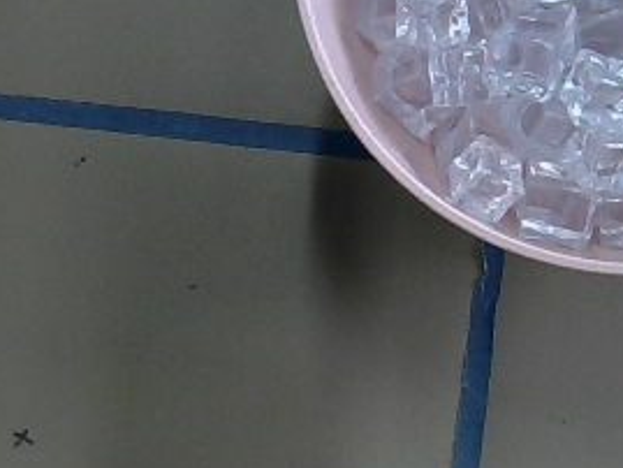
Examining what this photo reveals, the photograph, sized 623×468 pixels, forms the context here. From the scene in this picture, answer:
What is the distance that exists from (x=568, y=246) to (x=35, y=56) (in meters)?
0.222

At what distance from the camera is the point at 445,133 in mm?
354

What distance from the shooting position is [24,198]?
425 mm

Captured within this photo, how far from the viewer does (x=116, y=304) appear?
415 millimetres

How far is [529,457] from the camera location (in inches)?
15.30

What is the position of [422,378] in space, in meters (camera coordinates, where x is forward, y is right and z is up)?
(0.397, 0.042, -0.054)

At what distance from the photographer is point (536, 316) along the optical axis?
1.297 feet

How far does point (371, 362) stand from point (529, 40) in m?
0.132

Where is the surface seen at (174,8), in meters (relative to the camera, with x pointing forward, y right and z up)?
(0.428, -0.052, 0.087)

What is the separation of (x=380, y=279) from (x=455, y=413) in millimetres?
58

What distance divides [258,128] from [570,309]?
138mm

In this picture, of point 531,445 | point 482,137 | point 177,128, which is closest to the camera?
point 482,137

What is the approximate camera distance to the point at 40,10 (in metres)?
0.434

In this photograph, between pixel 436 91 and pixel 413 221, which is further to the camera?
pixel 413 221

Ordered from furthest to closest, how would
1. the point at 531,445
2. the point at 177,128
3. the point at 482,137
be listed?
the point at 177,128 → the point at 531,445 → the point at 482,137

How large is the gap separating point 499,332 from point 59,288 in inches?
6.64

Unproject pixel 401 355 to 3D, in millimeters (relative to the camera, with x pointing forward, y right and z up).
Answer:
(399, 34, -46)

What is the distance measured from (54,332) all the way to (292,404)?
96 mm

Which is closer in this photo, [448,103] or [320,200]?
[448,103]

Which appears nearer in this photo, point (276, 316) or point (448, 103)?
point (448, 103)

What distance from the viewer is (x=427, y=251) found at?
404 mm

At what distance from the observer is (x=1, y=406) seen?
0.415 m

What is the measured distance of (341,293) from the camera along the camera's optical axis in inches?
15.96
